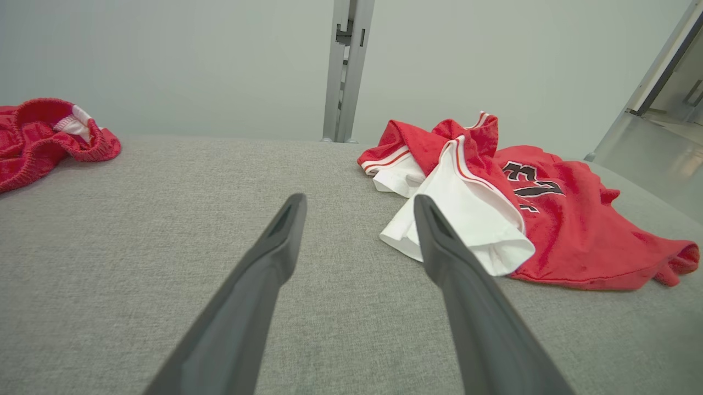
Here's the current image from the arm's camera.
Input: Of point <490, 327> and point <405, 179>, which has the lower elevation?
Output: point <405, 179>
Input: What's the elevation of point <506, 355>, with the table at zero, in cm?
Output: 12.1 centimetres
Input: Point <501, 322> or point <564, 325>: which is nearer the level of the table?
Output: point <564, 325>
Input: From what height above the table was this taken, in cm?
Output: 17.5 centimetres
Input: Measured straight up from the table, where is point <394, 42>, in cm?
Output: 9.5 centimetres
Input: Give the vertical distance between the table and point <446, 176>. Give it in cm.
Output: 4.4 centimetres
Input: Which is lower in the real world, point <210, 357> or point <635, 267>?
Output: point <635, 267>
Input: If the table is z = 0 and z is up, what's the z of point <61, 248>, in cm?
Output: 0.0 centimetres
